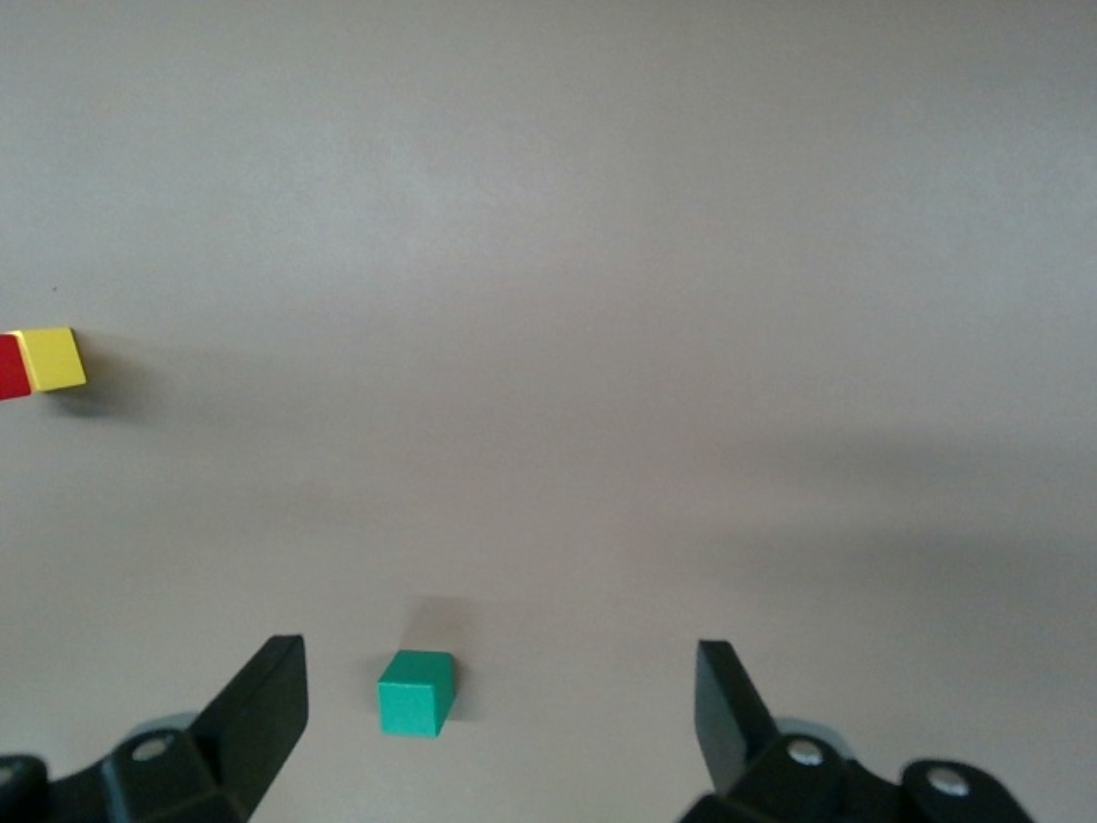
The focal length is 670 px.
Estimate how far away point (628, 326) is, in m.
0.505
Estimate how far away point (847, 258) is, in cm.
47.6
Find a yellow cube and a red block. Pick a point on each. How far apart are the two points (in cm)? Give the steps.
Yellow cube: at (52, 360), depth ≈ 54.3 cm
Red block: at (12, 367), depth ≈ 51.3 cm
Difference in the image plane ≈ 1.1 cm
Depth difference = 54.3 - 51.3 = 3.0 cm
Distance = sqrt(difference in the image plane^2 + depth difference^2) = sqrt(1.1^2 + 3.0^2) = 3.2 cm
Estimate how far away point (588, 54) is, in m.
0.472
